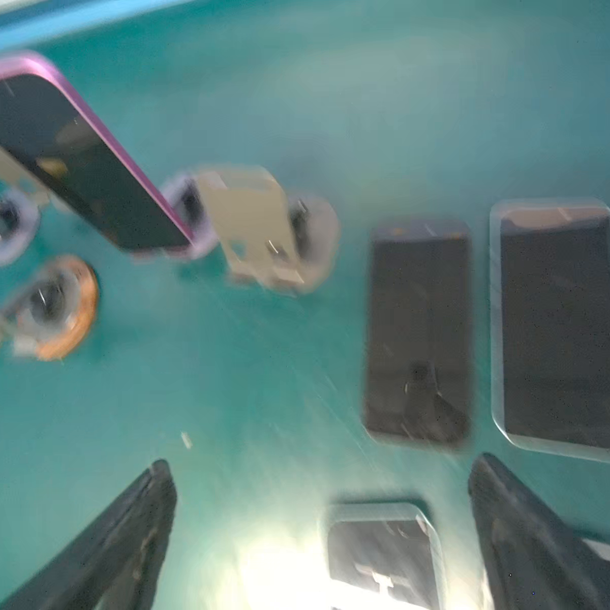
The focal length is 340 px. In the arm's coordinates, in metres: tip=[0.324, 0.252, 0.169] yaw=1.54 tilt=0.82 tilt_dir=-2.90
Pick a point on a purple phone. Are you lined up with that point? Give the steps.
Purple phone: pixel (12, 94)
Going straight down, the gripper lands at: (374, 428)
Error right in the image ≈ -0.157 m
Error up in the image ≈ 0.159 m
Image right, in the arm's axes = (cos(yaw), sin(yaw)) = (cos(1.54), sin(1.54)) = (0.031, 1.000)
Image up, in the arm's axes = (-sin(yaw), cos(yaw)) = (-1.000, 0.031)
Move = error right × image right + error up × image up = -0.157 × (0.031, 1.000) + 0.159 × (-1.000, 0.031) = (-0.164, -0.152) m
New position = tip + move = (0.324, 0.252) + (-0.164, -0.152) = (0.160, 0.100) m
Length of the move = √((-0.164)² + (-0.152)²) = 0.224 m
Lined up (within 0.02 m)? 0.224 ≥ 0.02, so no
